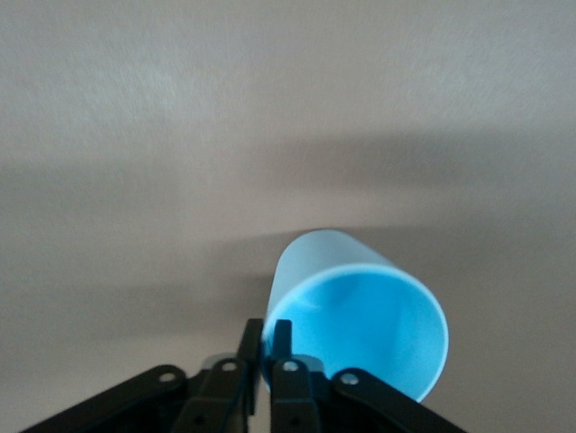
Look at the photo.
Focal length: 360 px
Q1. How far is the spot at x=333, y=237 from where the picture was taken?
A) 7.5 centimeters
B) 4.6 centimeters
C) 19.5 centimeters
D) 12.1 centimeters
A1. C

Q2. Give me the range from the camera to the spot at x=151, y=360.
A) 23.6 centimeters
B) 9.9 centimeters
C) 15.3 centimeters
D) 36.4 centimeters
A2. A

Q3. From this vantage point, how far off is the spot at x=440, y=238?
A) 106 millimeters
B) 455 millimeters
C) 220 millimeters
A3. C

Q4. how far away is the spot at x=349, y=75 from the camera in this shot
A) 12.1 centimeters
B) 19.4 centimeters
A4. B

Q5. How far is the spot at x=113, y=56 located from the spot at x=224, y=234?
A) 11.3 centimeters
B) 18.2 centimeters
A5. A

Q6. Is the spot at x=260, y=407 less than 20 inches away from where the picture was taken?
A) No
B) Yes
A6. B

